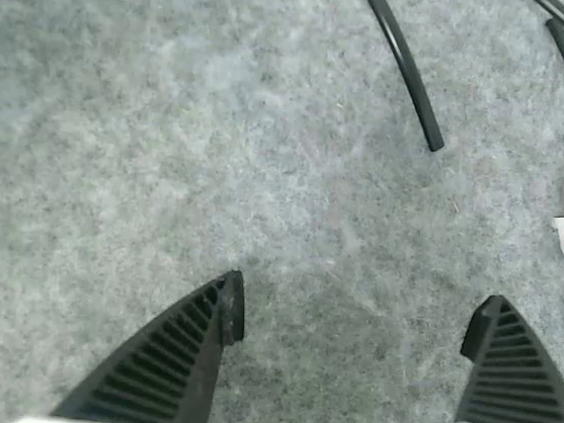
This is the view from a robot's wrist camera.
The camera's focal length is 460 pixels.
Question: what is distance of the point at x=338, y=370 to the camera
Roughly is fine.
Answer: That's 15 centimetres.

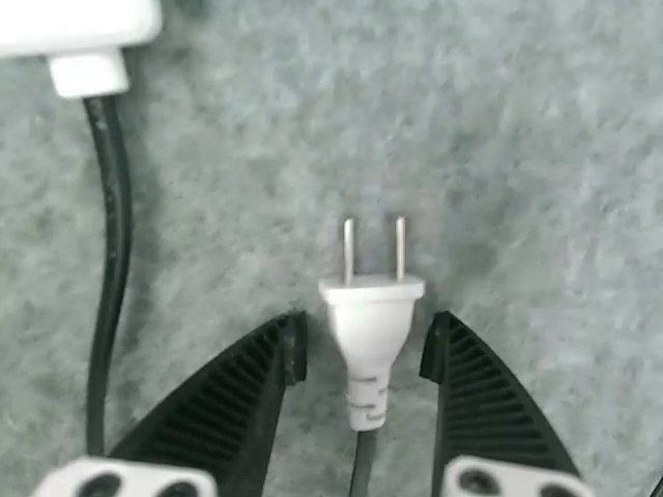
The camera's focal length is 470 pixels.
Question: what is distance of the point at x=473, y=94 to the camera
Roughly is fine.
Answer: That's 11 centimetres.

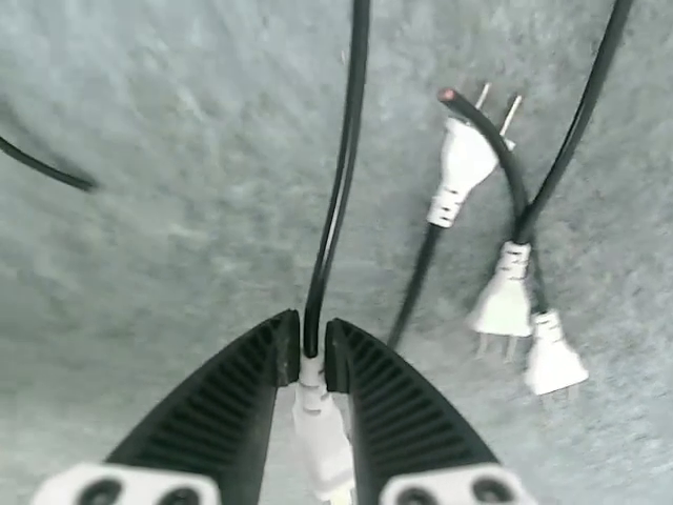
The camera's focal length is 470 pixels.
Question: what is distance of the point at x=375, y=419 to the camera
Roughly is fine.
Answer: That's 9 centimetres.

